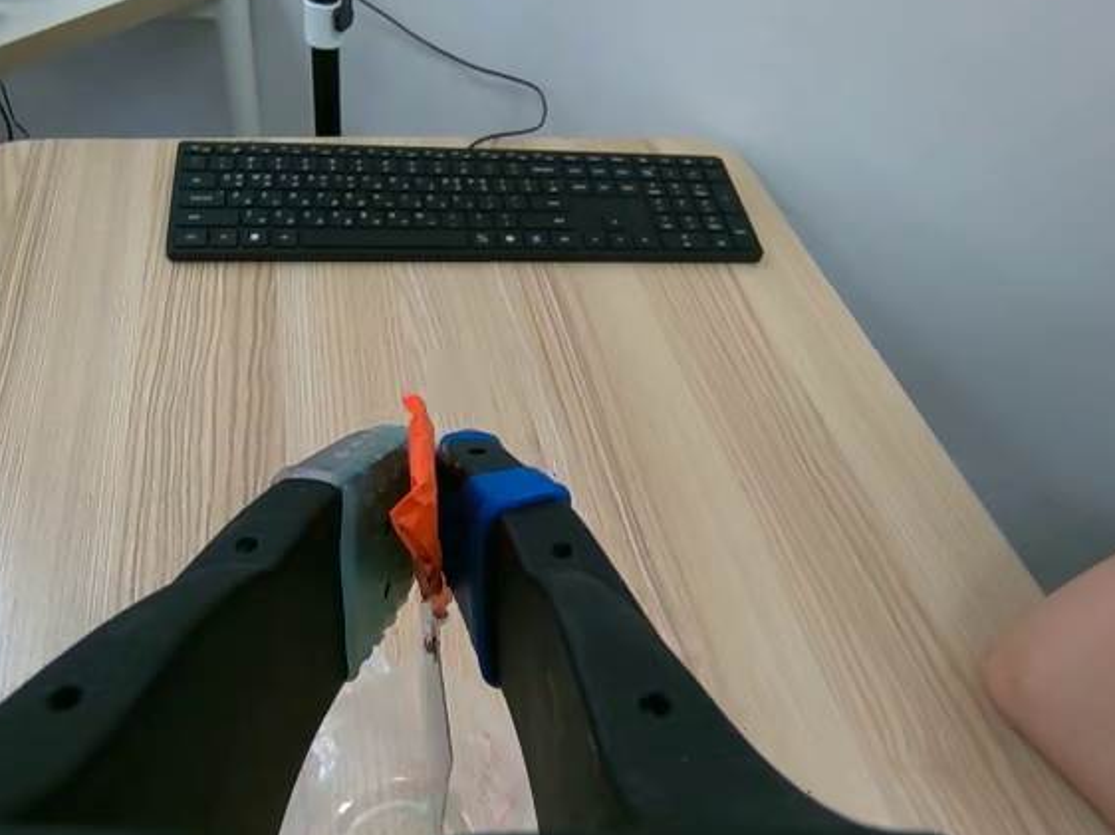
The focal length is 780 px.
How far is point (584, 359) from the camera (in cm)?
48.9
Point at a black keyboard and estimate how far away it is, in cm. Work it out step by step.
Position in the image: (248, 201)
Edge pixels: (171, 202), (741, 202)
Size in the image = 741 - 171 = 570 px
Actual size ≈ 41.3 cm
Distance from the camera = focal length · actual size / size in the image = 780 · 41.3 / 570 = 56.5 cm
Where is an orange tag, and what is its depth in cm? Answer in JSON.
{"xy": [413, 518], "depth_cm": 11.1}
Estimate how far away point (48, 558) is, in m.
0.361
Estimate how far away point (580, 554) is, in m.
0.089
